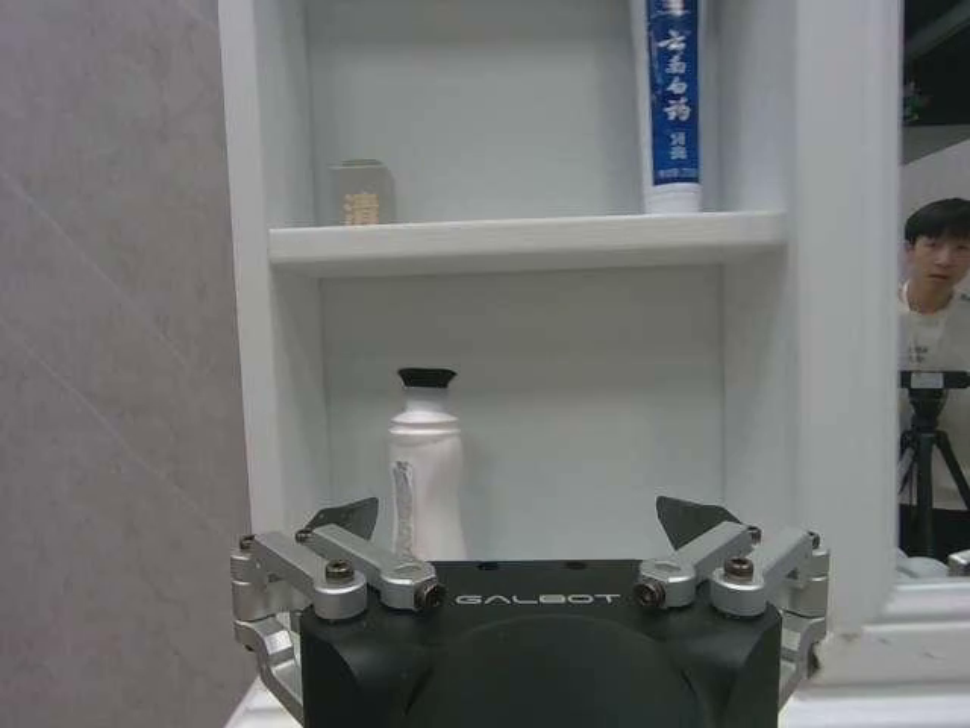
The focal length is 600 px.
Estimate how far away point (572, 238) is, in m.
0.303
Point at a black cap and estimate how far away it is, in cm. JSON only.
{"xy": [428, 378], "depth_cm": 33.1}
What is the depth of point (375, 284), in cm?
39.9
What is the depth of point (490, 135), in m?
0.389
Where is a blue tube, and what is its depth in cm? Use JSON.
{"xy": [670, 99], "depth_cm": 34.0}
